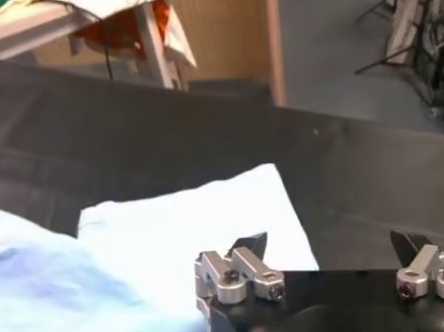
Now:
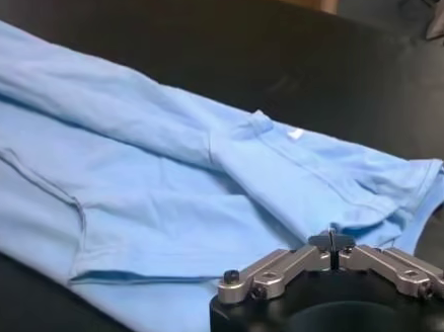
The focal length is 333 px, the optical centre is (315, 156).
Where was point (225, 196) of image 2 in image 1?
out of view
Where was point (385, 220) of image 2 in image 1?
out of view
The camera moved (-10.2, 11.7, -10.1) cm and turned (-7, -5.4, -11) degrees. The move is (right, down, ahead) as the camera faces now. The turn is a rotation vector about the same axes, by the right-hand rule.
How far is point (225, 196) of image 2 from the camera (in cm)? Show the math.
Match in image 1: out of view, so can't triangulate
Depth by eye ≈ 27.7 cm
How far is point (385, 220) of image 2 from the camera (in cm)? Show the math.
Match in image 1: out of view, so can't triangulate
Depth by eye ≈ 27.2 cm
